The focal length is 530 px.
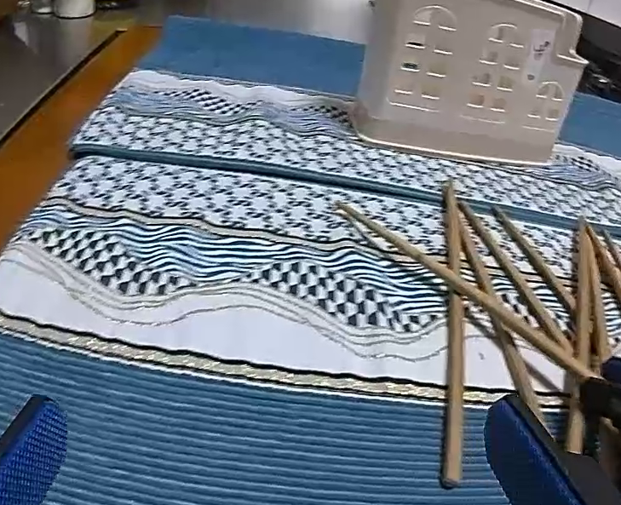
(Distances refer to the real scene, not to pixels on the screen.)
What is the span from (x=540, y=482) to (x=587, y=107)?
0.664 metres

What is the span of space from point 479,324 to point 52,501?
222mm

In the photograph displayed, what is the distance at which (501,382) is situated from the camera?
9.54 inches

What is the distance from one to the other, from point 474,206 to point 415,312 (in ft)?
0.435

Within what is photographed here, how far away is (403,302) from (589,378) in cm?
10.8

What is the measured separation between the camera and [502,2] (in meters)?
0.349

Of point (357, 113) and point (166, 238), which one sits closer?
point (166, 238)

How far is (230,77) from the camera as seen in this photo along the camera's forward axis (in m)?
0.490

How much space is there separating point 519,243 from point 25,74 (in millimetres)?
516

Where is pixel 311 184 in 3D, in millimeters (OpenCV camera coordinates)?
(1, -46, 356)

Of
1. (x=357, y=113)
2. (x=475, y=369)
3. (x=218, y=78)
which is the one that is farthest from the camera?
(x=218, y=78)

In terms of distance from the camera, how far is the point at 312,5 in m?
0.973

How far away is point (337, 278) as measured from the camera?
285mm

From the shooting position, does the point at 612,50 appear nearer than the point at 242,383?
No

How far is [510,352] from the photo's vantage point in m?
0.255

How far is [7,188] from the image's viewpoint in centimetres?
30.0

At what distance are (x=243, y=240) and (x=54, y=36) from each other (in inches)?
20.57

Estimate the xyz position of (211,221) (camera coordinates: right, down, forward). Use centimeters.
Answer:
(-5.8, -1.8, 30.6)

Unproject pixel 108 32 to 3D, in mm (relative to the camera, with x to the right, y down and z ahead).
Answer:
(-275, -305, 643)

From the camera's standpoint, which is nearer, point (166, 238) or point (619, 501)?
point (619, 501)

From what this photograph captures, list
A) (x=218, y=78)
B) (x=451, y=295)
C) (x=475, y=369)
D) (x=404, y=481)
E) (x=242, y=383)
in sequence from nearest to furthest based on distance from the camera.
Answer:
(x=404, y=481)
(x=242, y=383)
(x=475, y=369)
(x=451, y=295)
(x=218, y=78)

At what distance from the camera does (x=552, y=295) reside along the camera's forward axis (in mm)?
305

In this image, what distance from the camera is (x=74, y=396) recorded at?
19.6 cm
